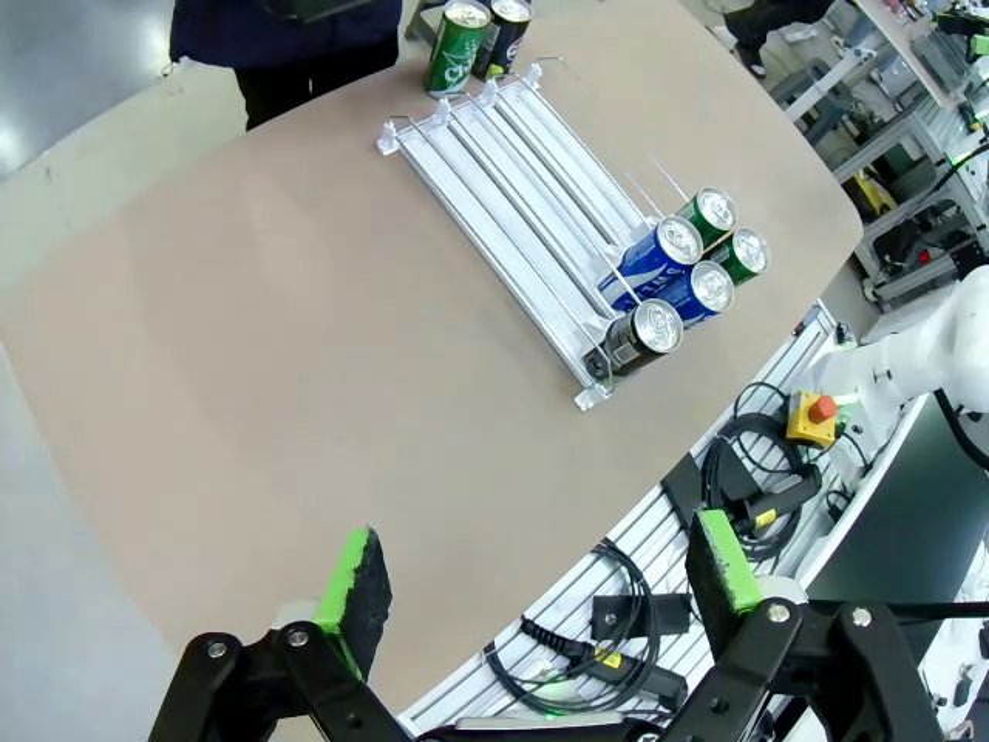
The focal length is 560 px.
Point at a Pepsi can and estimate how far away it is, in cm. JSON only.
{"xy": [702, 294], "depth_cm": 49.4}
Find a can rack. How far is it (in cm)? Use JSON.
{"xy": [530, 194], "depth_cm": 62.7}
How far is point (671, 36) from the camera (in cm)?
80.9
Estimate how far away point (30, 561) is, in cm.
95.0
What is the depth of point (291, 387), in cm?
51.0
